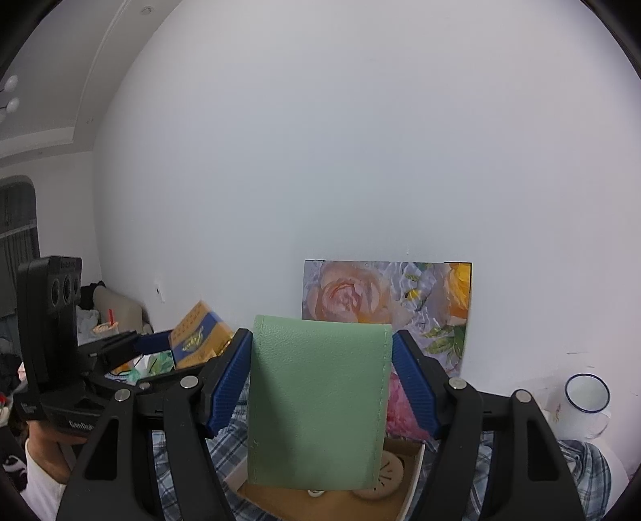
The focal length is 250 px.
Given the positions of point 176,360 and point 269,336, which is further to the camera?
point 176,360

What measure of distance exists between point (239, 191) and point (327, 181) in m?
0.248

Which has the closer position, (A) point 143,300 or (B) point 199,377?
(B) point 199,377

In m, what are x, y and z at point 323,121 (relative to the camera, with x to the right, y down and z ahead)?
(0.005, -0.274, 0.435)

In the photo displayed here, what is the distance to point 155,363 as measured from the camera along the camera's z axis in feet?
1.463

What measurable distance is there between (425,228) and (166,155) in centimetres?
91.5

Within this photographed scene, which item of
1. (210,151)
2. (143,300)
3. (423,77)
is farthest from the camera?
(143,300)

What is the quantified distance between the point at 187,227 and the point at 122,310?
922 millimetres

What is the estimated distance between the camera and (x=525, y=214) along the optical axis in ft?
0.941

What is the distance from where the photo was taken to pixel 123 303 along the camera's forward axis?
1.176 m

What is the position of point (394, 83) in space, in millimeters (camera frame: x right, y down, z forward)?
(133, -322, 352)

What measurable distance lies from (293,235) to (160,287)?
2.613 feet

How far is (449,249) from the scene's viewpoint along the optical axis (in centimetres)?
36.3

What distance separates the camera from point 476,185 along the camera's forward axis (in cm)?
32.3

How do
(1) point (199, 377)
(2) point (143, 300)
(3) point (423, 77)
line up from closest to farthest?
(1) point (199, 377) < (3) point (423, 77) < (2) point (143, 300)

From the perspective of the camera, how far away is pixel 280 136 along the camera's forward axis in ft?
1.604

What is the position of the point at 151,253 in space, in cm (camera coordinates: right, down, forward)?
(-76.1, -3.8, 92.8)

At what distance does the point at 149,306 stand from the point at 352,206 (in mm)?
1202

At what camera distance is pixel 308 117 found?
447 millimetres

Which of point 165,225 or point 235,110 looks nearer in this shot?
point 235,110

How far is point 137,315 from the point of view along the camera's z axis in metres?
1.106

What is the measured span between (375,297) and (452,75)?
419 millimetres

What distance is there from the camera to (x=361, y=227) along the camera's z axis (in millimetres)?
436
